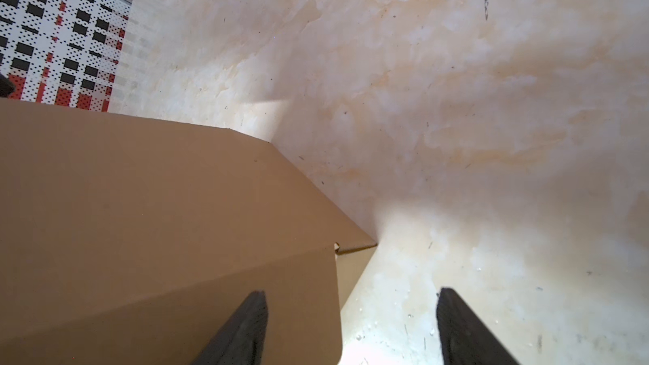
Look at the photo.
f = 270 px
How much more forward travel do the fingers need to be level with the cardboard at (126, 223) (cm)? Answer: About 2.1 cm.
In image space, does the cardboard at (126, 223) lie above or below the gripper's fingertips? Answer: Above.
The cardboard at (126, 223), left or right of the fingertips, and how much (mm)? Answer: 83 mm left.
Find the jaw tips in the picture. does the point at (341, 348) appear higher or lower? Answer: Lower.
